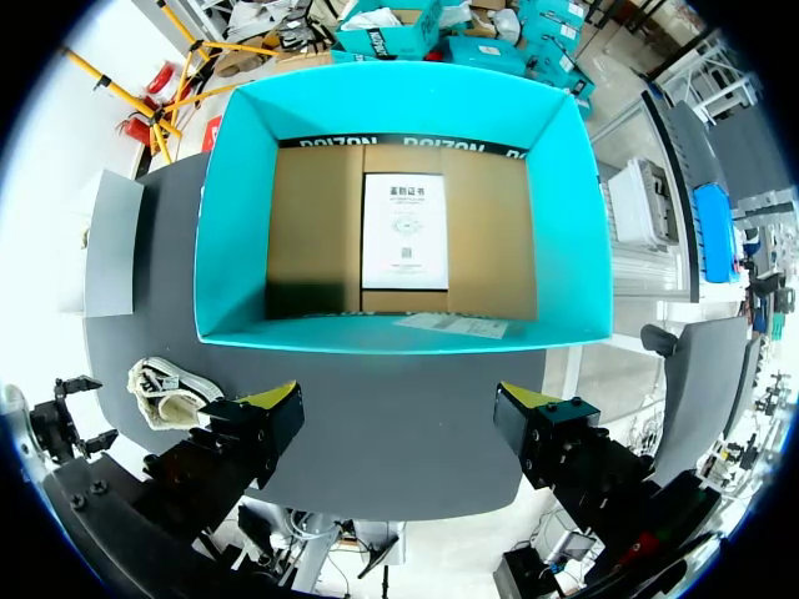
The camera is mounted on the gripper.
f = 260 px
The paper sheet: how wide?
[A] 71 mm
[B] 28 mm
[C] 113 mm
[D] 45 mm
C
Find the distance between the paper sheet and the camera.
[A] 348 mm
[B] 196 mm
A
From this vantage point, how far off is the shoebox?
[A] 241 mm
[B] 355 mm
A
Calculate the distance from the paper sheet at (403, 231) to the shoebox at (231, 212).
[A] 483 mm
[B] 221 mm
B
